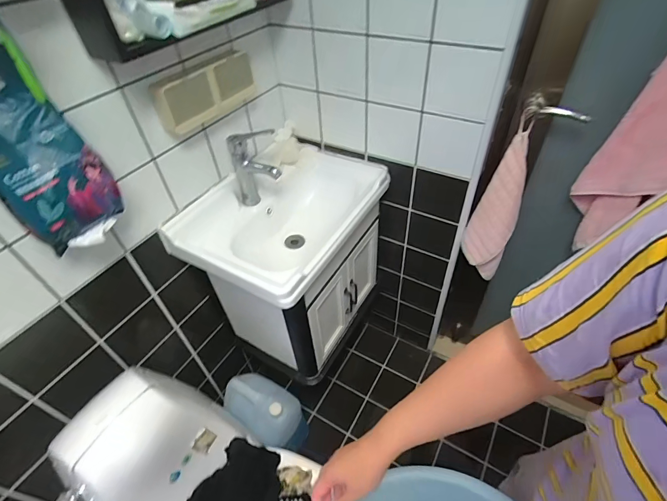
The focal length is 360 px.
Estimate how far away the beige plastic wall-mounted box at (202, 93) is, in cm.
79.7
